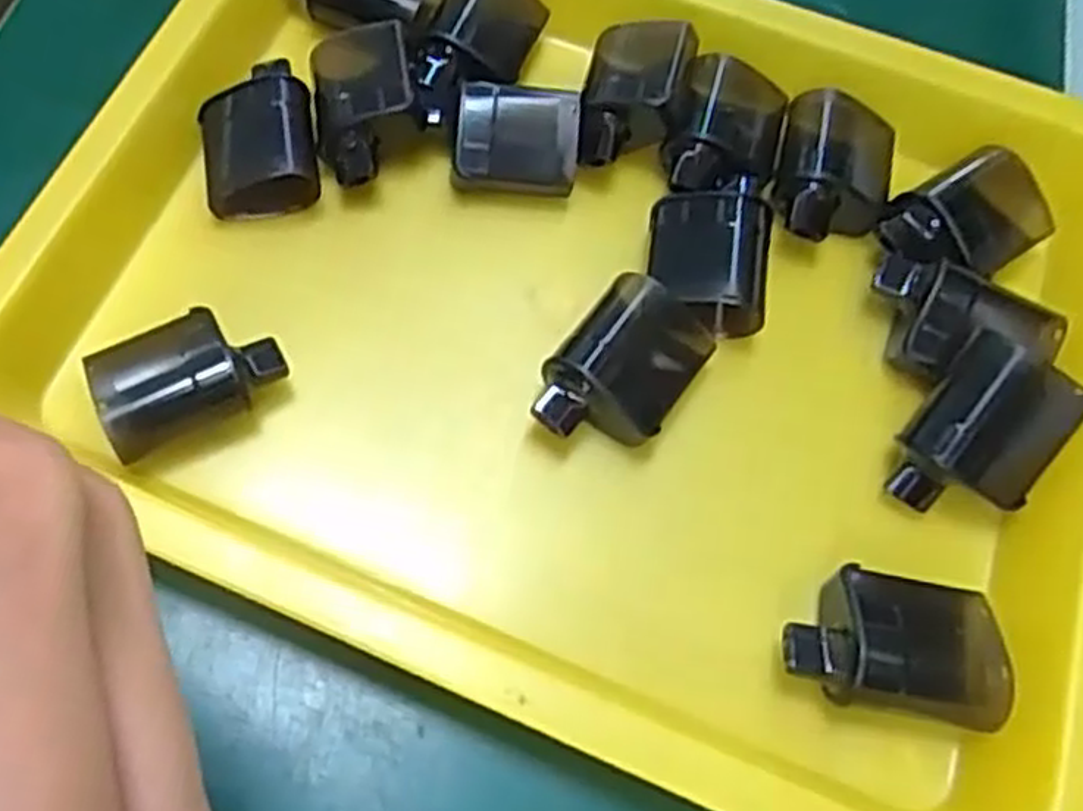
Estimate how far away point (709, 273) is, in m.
0.318
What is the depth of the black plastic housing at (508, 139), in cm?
35.3
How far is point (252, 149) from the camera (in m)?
0.335
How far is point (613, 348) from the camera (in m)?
0.302
